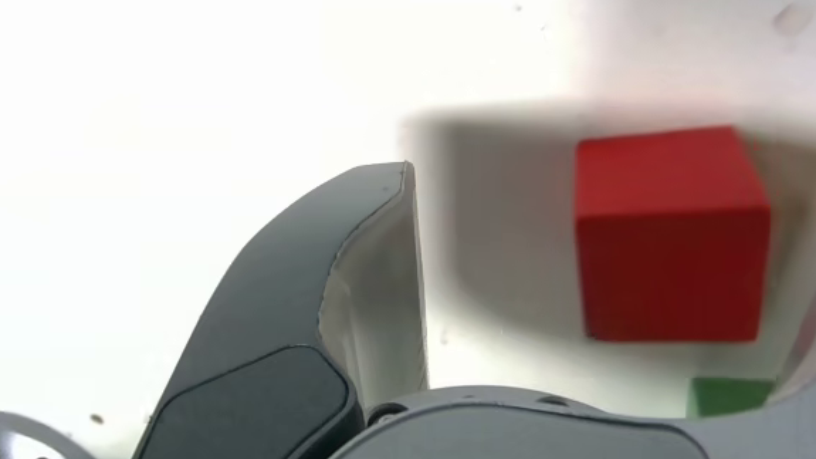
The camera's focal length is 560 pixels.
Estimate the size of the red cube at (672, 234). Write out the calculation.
True size ≈ 5.4 cm
Opposite edges: (672, 132), (672, 340)
Size in the image = 340 - 132 = 208 px
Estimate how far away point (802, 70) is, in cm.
13.2
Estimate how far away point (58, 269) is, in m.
0.257
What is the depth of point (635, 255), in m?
0.129
